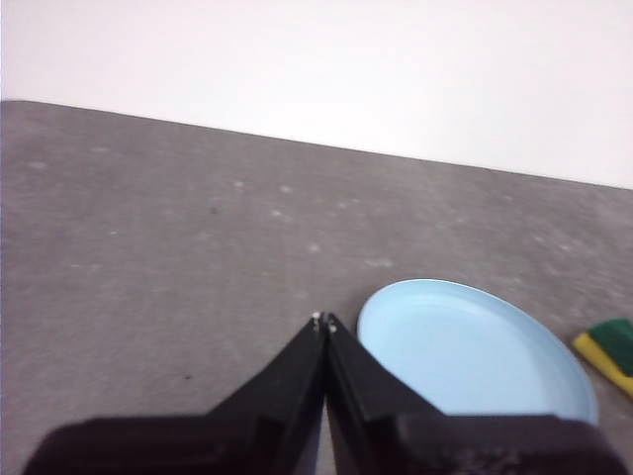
[INFO] in-plane offset from the gripper's centerline to the plate at <474, 350> (centimetres): right 13.8, then down 17.1
[INFO] the plate at <474, 350> distance along gripper axis (centimetres): 23.8
